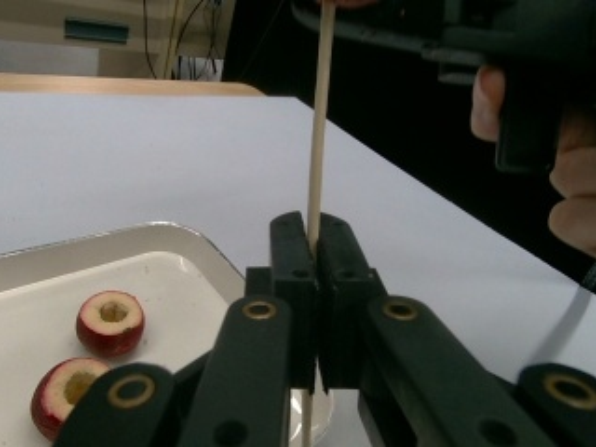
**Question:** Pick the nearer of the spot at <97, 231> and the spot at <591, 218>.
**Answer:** the spot at <591, 218>

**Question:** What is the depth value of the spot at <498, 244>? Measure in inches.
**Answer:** 16.8 inches

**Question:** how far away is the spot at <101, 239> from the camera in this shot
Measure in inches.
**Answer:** 8.5 inches

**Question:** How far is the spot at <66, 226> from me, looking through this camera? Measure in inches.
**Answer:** 9.3 inches

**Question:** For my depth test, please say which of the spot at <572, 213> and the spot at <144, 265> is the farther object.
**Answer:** the spot at <144, 265>

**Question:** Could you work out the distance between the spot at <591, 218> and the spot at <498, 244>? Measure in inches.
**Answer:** 13.2 inches

